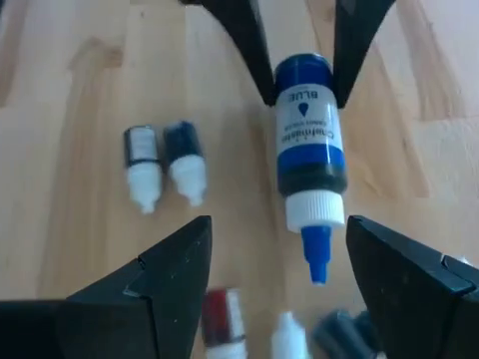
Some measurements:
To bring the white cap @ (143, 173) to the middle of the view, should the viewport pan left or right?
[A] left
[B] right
A
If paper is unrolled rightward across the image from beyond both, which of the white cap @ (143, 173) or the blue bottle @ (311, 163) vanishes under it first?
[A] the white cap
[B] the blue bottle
A
